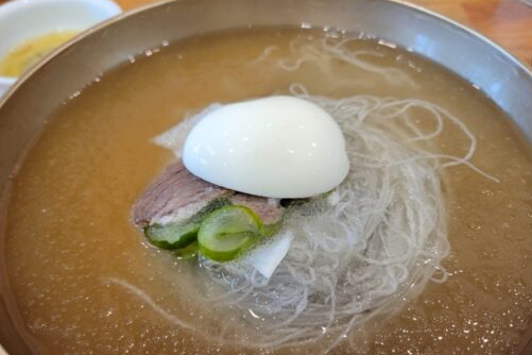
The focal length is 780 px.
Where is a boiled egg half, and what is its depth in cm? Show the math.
Pixel: (269, 149)
Edges: (184, 145), (345, 151)
Apparent size = sqrt((345 - 184)**2 + (151 - 145)**2) = 161 px
Actual size ~ 6.1 cm
Distance from the camera = focal length * actual size / apparent size = 780 * 6.1 / 161 = 29.6 cm
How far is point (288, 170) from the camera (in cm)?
29.2
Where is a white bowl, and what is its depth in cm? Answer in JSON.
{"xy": [26, 28], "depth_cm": 40.4}
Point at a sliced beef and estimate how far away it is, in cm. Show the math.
Pixel: (192, 199)
Edges: (139, 197), (278, 203)
Apparent size = sqrt((278 - 139)**2 + (203 - 197)**2) = 139 px
Actual size ~ 5.3 cm
Distance from the camera = focal length * actual size / apparent size = 780 * 5.3 / 139 = 29.7 cm
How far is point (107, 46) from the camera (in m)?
0.363
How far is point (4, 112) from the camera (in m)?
0.323
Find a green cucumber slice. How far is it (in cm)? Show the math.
Pixel: (228, 232)
Edges: (199, 249), (257, 216)
Apparent size = sqrt((257 - 199)**2 + (249 - 216)**2) = 67 px
Actual size ~ 2.4 cm
Distance from the camera = focal length * actual size / apparent size = 780 * 2.4 / 67 = 27.9 cm
